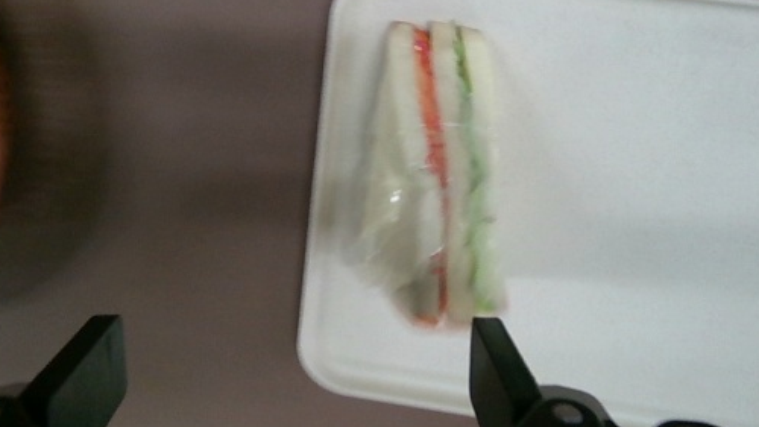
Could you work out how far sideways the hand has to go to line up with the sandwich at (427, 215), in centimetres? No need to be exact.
5cm to the right to line up with the sandwich at (427, 215).

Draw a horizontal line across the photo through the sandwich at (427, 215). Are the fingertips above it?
No.

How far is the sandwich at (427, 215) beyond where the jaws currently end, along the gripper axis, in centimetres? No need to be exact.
11cm from the fingertips.

